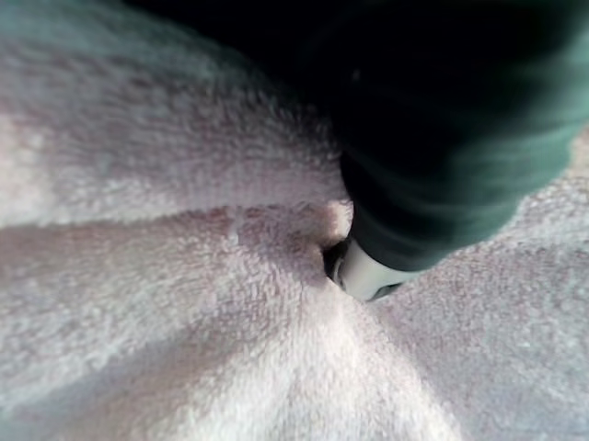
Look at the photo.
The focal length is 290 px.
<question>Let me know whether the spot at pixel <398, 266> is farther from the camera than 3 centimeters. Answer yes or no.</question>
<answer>yes</answer>
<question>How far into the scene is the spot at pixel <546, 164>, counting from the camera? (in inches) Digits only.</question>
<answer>2.5</answer>
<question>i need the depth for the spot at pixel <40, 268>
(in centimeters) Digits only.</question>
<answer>8.7</answer>
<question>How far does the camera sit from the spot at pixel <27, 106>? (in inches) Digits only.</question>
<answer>2.5</answer>
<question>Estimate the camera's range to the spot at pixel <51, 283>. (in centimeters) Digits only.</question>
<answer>8.8</answer>
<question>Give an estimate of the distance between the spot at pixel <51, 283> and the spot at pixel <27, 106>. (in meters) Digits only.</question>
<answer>0.052</answer>
